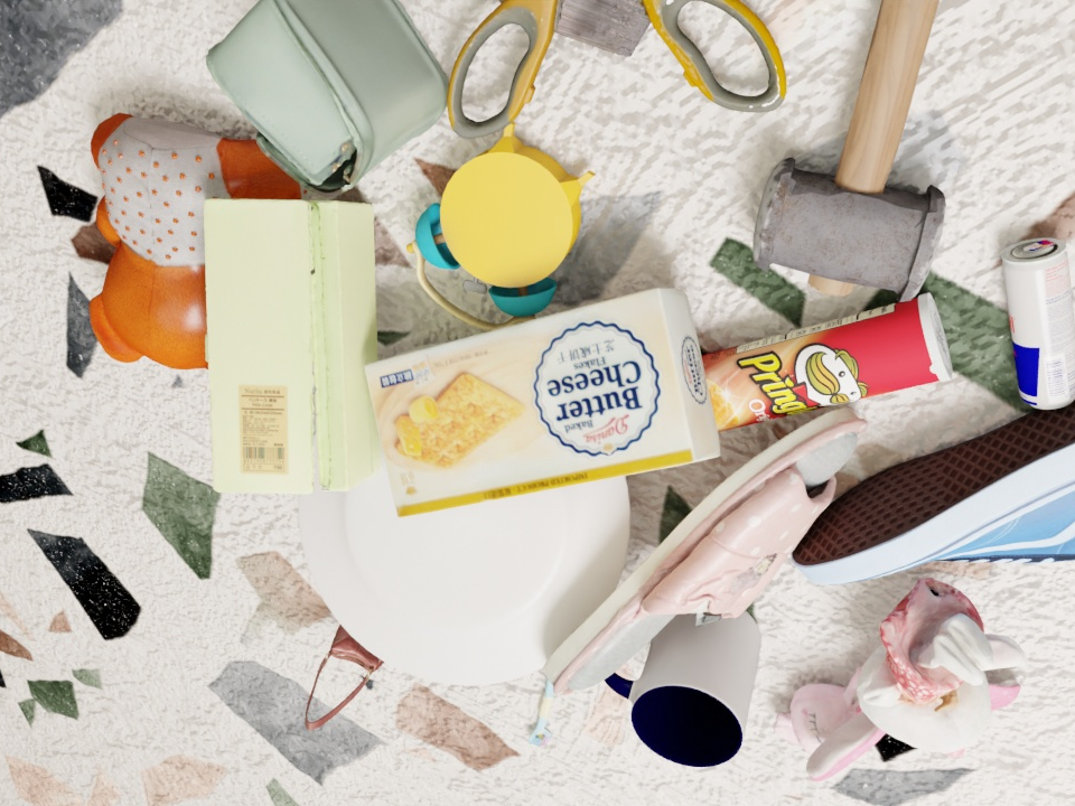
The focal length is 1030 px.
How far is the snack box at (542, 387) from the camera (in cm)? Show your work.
Edges: (379, 438), (704, 369)
Real size ~ 20.7 cm
Size in pixels = sqrt((704 - 379)**2 + (438 - 369)**2) = 332 px
Distance from the camera = focal length * real size / size in pixels = 1030 * 20.7 / 332 = 64.2 cm
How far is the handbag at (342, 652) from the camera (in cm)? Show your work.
Edges: (356, 640), (310, 730)
Real size ~ 8.3 cm
Size in pixels = sqrt((356 - 310)**2 + (730 - 640)**2) = 101 px
Distance from the camera = focal length * real size / size in pixels = 1030 * 8.3 / 101 = 84.6 cm
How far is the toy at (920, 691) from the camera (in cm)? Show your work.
Edges: (809, 778), (982, 620)
Real size ~ 15.0 cm
Size in pixels = sqrt((982 - 809)**2 + (778 - 620)**2) = 234 px
Distance from the camera = focal length * real size / size in pixels = 1030 * 15.0 / 234 = 66.0 cm
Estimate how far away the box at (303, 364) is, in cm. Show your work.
Edges: (290, 201), (293, 495)
Real size ~ 18.8 cm
Size in pixels = sqrt((293 - 290)**2 + (495 - 201)**2) = 294 px
Distance from the camera = focal length * real size / size in pixels = 1030 * 18.8 / 294 = 65.9 cm
